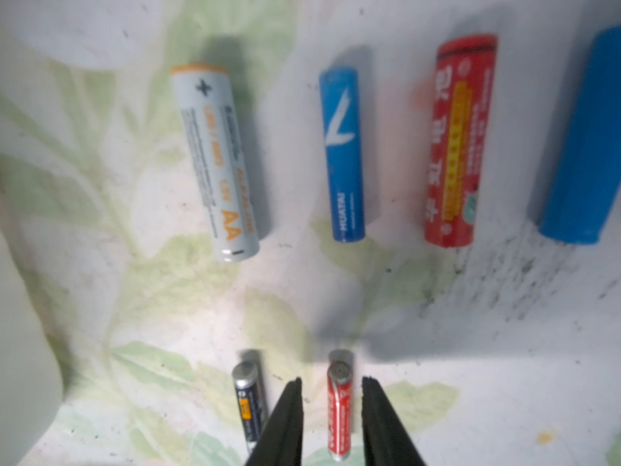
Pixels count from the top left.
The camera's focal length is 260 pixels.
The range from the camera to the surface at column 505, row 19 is 6 cm.
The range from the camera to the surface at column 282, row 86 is 7 cm.
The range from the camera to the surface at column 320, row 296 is 9 cm.
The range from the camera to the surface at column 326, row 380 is 11 cm.
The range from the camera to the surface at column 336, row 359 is 10 cm.
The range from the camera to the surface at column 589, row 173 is 6 cm.
